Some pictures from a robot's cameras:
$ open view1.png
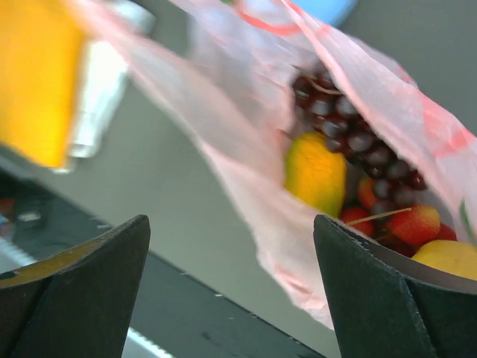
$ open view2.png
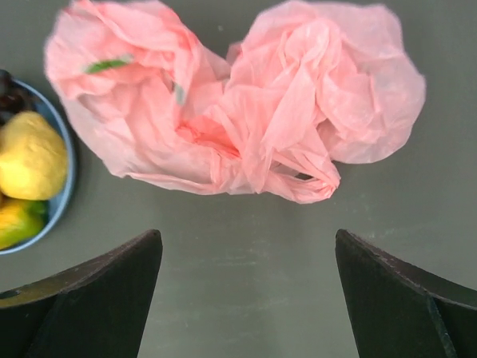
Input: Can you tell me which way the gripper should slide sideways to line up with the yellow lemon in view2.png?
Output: Left.
